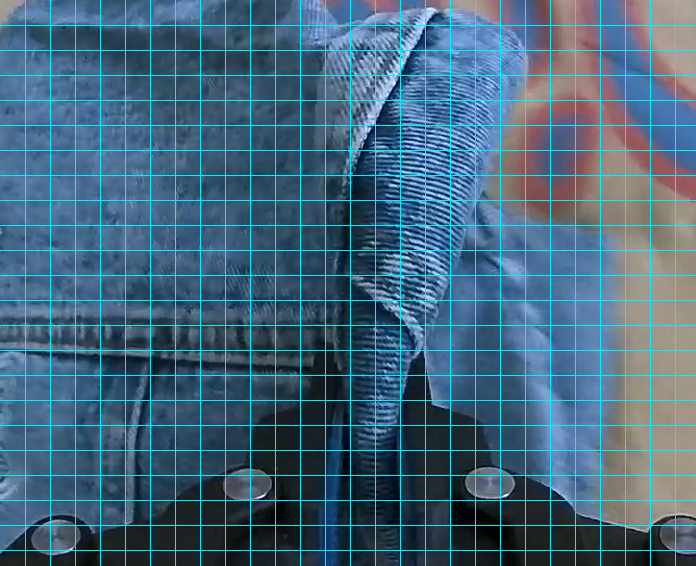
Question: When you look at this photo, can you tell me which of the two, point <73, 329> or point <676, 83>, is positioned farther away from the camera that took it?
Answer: Point <676, 83>.

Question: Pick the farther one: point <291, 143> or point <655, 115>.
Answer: Point <655, 115>.

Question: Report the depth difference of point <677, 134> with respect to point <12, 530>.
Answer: 64 millimetres.

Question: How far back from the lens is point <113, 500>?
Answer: 159 millimetres.

